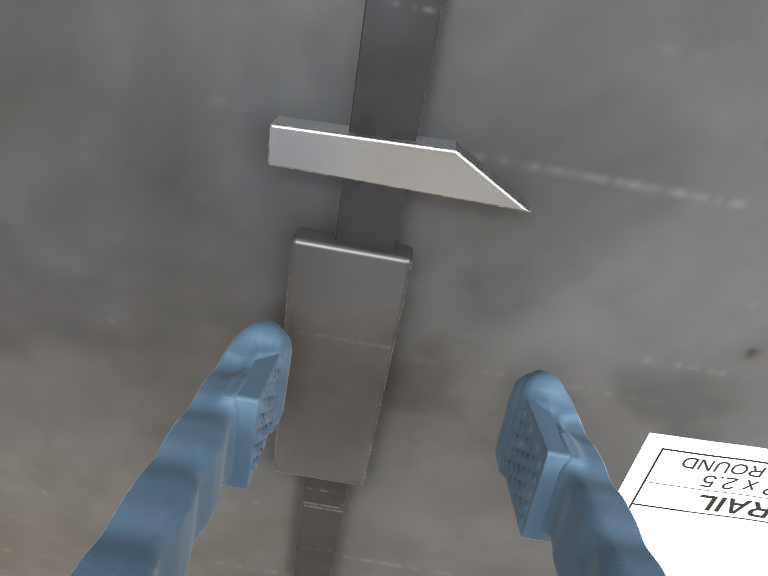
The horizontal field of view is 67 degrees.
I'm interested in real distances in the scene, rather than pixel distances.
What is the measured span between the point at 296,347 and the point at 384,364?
30mm

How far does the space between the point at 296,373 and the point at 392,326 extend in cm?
4.0

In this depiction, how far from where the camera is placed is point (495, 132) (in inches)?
6.22

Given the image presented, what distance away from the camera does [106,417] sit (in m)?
0.237

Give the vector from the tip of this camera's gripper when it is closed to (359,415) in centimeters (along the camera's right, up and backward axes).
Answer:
(-1.2, -1.3, -3.6)

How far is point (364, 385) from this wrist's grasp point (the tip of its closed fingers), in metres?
0.030

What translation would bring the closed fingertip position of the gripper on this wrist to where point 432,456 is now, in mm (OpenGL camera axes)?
(16, -35, -61)

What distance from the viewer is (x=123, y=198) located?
0.588 ft

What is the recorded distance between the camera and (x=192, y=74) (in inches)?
6.14

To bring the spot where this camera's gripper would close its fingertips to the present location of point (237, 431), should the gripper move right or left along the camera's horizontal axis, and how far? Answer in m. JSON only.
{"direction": "left", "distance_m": 0.038}

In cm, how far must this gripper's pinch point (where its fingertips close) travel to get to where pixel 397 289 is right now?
3.3

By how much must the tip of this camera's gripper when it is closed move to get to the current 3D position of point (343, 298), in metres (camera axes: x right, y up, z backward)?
(-0.016, 0.030, -0.008)

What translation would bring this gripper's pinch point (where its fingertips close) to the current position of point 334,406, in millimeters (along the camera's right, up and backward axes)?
(-21, -10, -35)

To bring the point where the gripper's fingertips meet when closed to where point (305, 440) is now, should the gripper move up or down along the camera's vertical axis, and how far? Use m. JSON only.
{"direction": "down", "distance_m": 0.025}

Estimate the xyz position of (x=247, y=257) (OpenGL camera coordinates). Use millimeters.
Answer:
(-44, 10, -188)

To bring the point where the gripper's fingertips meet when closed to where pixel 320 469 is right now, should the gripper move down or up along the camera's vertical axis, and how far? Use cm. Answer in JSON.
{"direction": "down", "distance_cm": 3.9}

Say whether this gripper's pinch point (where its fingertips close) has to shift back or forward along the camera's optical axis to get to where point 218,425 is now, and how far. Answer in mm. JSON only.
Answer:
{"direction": "back", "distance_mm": 49}

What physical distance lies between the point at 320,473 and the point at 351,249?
0.343ft

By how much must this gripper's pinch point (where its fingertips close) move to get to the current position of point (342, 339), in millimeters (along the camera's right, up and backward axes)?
(-17, 16, -17)

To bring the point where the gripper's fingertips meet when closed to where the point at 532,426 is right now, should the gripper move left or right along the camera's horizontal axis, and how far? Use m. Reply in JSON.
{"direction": "right", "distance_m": 0.035}
